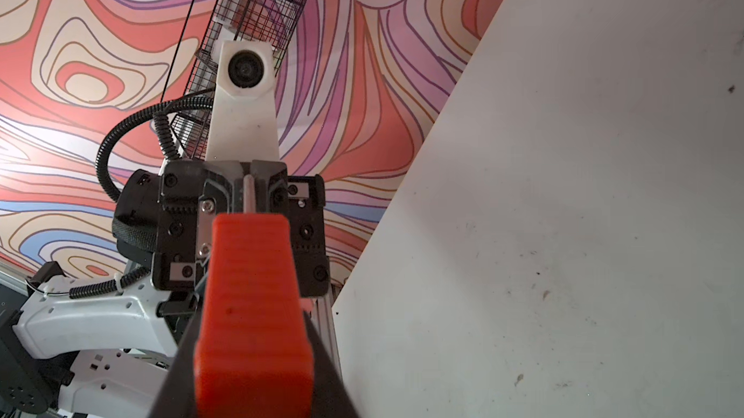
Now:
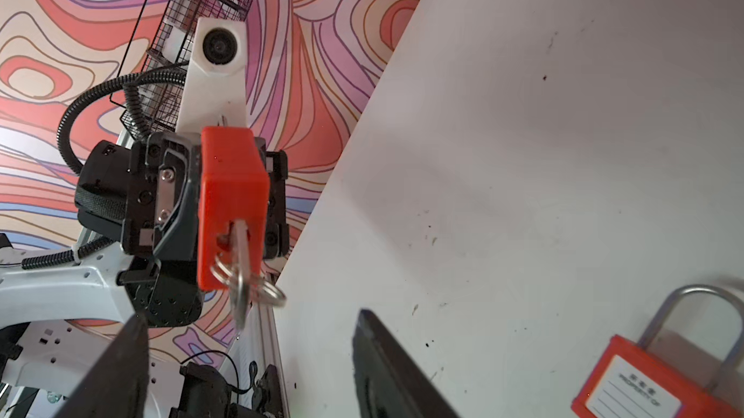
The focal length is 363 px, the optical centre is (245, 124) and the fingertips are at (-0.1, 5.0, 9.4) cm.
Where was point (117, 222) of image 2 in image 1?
[151, 254]
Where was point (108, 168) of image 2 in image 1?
[142, 198]
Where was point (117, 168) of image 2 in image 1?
[150, 198]
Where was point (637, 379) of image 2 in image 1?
out of view
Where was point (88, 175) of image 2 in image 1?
[124, 205]
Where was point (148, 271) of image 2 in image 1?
[187, 303]
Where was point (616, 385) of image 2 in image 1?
out of view
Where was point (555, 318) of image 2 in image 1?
out of view
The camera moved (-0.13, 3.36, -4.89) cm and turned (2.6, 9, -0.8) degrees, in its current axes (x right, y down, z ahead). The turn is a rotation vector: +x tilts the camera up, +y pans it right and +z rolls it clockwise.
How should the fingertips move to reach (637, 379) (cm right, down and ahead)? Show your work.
In image 1: out of view, so can't triangulate
Estimated depth ≈ 17.3 cm
Right of the camera ≈ 18.8 cm
Down from the camera ≈ 11.4 cm
Offset = (right, down, depth) − fingertips = (18.8, 11.4, 17.3) − (-0.1, 5.0, 9.4) = (18.9, 6.4, 7.9) cm
Would the fingertips close on that exact spot? no
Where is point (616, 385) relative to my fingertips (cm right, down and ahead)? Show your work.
In image 1: out of view, so can't triangulate
Estimated depth ≈ 18.0 cm
Right of the camera ≈ 18.5 cm
Down from the camera ≈ 12.1 cm
Offset = (right, down, depth) − fingertips = (18.5, 12.1, 18.0) − (-0.1, 5.0, 9.4) = (18.6, 7.1, 8.6) cm
Would the fingertips close on that exact spot? no
